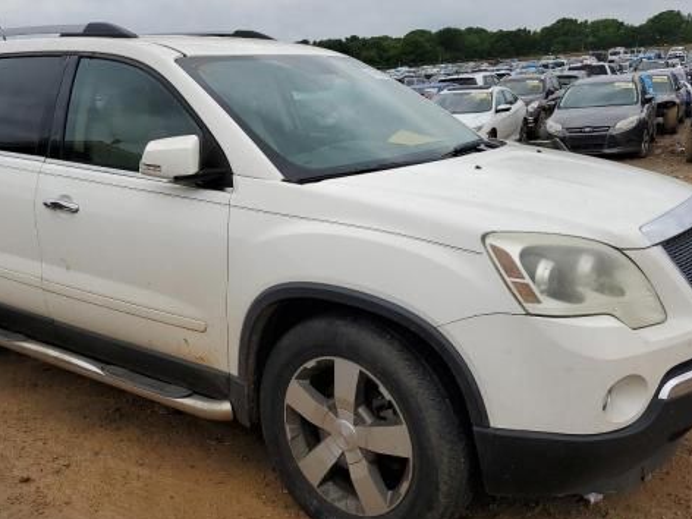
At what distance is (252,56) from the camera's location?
12.5 feet

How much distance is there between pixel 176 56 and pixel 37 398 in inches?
83.5

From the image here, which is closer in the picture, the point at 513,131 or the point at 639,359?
the point at 639,359

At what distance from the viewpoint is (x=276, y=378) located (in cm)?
304

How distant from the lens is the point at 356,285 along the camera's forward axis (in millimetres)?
2736

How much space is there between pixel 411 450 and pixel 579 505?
3.12 ft

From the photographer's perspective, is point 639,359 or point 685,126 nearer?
point 639,359

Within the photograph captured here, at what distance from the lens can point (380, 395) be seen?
9.40ft

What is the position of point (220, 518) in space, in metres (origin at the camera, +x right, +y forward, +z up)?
(-0.49, 3.22, -1.02)

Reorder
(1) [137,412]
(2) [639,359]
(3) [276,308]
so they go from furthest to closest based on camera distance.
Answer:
(1) [137,412] → (3) [276,308] → (2) [639,359]

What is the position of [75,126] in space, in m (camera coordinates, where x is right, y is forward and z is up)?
(-1.24, 3.74, 0.61)

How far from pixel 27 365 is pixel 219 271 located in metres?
2.40

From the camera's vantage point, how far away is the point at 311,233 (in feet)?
9.42

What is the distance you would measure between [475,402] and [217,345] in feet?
3.60

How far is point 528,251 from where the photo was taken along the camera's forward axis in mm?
2560

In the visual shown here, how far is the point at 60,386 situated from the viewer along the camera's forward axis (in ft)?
15.1

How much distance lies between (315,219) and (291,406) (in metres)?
0.71

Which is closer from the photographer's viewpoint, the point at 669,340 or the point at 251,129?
the point at 669,340

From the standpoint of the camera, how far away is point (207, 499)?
337 centimetres

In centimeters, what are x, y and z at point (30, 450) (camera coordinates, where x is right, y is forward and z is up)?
(-149, 381, -90)

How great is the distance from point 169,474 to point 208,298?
922 millimetres

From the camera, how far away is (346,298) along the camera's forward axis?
276 cm

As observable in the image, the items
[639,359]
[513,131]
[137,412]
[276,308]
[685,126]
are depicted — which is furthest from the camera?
[685,126]
